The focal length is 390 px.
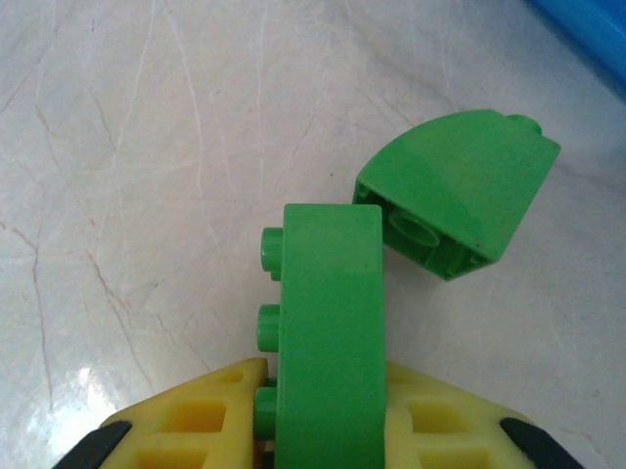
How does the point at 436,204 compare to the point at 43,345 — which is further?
the point at 43,345

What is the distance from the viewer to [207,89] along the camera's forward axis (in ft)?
0.389

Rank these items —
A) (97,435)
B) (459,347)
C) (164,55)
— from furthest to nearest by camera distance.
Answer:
(164,55) > (459,347) > (97,435)

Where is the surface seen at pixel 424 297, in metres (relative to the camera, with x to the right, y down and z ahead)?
(0.031, 0.016, 0.101)

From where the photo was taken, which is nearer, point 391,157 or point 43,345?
point 391,157

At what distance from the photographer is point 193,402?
2.71 inches

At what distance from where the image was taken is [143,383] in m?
0.099

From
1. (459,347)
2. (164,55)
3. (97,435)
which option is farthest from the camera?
(164,55)

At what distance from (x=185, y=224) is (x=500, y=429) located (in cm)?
8.8

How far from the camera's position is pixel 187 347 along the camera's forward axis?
0.101 m

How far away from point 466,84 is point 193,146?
0.084m

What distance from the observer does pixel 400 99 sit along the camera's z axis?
0.377 feet

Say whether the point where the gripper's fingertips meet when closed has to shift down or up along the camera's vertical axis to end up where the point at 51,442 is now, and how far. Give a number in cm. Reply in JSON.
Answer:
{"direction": "down", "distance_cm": 1.7}

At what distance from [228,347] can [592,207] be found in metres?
0.105

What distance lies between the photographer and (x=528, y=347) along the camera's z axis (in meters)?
0.097

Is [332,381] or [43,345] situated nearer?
[332,381]

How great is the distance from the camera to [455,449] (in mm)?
56

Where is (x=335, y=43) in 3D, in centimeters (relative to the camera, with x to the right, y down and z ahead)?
(0.8, -6.1, 12.1)

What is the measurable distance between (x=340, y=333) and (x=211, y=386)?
3.0cm

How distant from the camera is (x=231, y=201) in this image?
110 mm

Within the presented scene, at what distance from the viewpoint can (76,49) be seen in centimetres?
12.4

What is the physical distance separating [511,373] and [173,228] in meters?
0.097

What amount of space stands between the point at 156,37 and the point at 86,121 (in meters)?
0.035

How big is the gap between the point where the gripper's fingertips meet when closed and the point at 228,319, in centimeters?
2.8

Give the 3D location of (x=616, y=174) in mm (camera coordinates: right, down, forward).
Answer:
(86, -17, 106)

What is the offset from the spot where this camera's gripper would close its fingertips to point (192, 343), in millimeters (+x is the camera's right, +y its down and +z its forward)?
(-32, -7, 8)

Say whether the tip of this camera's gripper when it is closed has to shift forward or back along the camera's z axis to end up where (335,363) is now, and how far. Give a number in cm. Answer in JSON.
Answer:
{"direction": "back", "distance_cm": 2.8}
